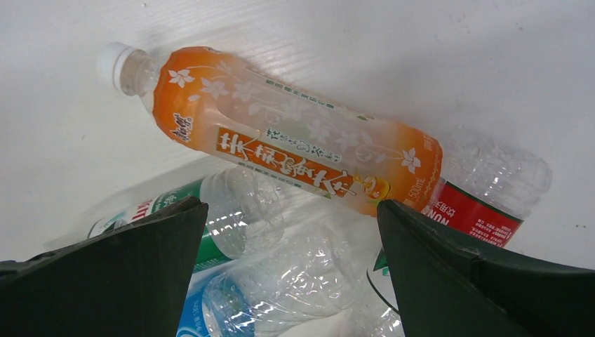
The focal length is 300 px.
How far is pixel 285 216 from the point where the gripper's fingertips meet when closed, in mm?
102

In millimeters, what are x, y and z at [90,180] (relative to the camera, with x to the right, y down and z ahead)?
(-172, 11, 252)

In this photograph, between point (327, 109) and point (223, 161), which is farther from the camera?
point (223, 161)

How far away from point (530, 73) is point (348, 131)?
148 millimetres

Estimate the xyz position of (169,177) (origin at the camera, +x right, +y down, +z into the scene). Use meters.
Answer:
(-0.103, 0.008, 0.247)

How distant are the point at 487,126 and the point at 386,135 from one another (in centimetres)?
10.0

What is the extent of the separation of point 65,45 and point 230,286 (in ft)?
0.729

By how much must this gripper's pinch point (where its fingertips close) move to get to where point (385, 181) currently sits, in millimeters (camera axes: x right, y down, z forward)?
(54, -10, 24)

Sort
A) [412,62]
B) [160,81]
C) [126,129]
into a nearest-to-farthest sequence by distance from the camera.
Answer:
1. [160,81]
2. [412,62]
3. [126,129]

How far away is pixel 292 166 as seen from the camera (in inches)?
7.00

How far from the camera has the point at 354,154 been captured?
0.173m

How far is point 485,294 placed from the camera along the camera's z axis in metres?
0.067

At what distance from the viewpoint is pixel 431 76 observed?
215mm

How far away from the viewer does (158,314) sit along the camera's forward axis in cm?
10.0

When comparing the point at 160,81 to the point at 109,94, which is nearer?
the point at 160,81

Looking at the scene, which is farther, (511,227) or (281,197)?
(281,197)

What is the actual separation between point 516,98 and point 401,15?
0.103 metres

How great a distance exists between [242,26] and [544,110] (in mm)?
225

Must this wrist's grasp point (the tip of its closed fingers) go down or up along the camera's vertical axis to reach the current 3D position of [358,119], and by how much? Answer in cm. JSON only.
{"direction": "up", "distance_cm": 4.7}

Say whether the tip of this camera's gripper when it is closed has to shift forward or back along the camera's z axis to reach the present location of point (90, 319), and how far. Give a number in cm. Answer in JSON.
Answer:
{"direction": "back", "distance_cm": 8.2}

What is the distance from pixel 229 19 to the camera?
8.39 inches

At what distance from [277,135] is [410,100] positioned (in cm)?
11.0

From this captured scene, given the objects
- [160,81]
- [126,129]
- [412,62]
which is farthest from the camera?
[126,129]

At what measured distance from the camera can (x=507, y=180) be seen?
182 mm

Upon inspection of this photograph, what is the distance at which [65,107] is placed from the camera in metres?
0.237

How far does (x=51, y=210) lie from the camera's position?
26.2 centimetres

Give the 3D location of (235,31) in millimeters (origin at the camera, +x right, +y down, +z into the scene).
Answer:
(-43, -97, 215)
